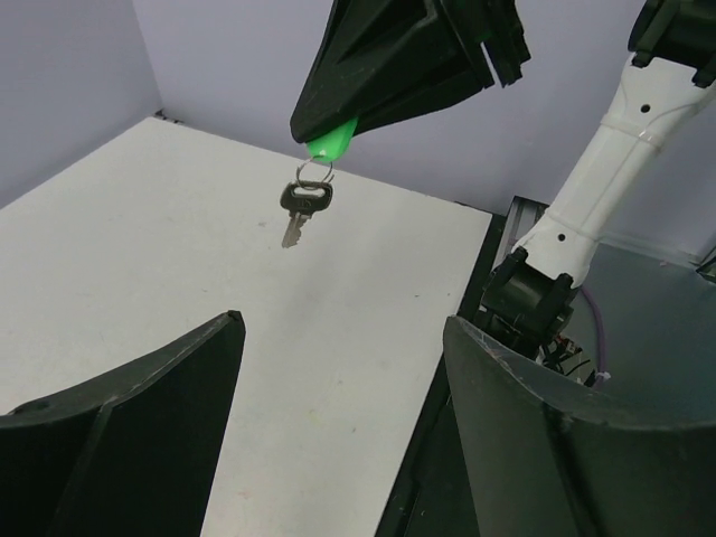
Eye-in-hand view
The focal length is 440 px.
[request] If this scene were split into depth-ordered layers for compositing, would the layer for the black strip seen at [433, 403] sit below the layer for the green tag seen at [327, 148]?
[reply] yes
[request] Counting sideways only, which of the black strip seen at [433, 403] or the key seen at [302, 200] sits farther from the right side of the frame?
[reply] the key
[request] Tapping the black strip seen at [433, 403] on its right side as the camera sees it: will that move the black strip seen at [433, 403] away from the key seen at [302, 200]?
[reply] no
